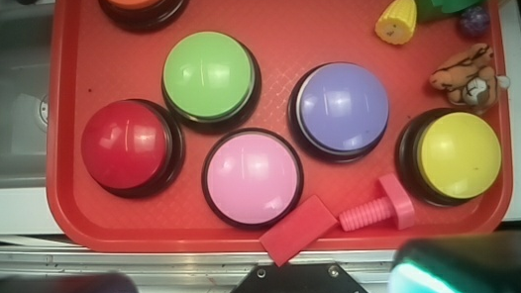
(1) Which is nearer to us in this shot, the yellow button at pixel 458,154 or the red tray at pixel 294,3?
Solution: yellow button
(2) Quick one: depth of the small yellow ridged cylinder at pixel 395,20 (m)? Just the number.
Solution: 0.268
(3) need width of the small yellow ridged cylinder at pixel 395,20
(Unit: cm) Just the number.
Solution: 4.1
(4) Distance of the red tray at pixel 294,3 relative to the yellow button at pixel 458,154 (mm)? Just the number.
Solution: 194
